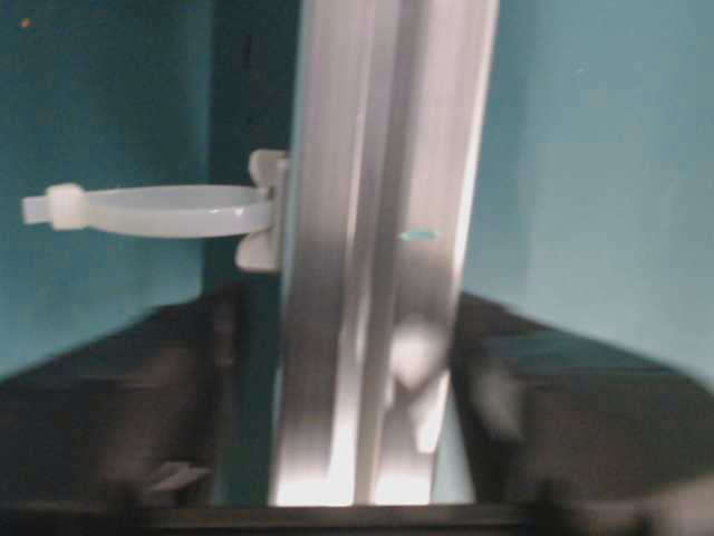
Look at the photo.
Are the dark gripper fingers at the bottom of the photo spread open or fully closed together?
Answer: Spread open
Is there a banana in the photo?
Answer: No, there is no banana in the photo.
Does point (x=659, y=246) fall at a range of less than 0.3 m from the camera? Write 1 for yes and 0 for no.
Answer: 1
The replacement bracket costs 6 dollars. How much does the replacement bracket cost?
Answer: The replacement bracket costs 6 dollars.
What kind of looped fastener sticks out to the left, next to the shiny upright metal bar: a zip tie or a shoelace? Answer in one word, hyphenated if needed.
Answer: Zip-tie
